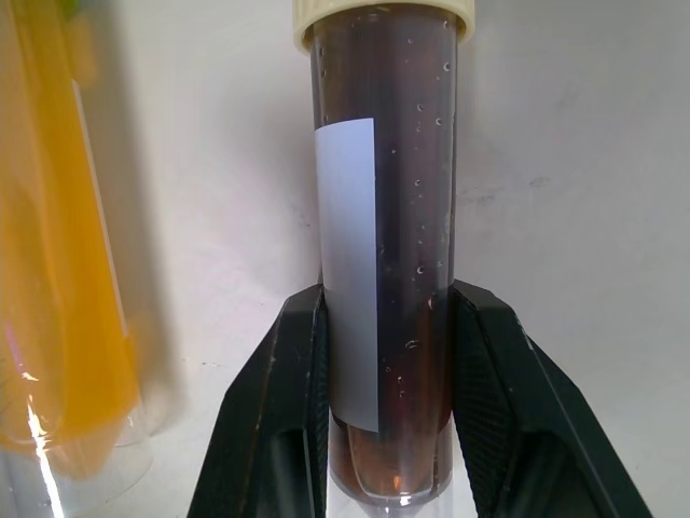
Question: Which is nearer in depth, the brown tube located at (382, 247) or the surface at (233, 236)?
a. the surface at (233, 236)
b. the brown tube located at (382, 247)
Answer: b. the brown tube located at (382, 247)

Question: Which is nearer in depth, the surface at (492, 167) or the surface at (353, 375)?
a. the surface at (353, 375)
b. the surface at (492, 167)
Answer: a. the surface at (353, 375)

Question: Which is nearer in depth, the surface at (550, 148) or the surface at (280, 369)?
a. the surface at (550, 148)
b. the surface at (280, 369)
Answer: b. the surface at (280, 369)

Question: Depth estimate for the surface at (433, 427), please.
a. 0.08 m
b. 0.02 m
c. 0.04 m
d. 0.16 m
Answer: a. 0.08 m

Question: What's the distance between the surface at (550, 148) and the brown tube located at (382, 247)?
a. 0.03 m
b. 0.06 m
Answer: b. 0.06 m

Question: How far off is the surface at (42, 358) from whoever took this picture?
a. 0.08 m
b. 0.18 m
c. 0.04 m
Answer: a. 0.08 m

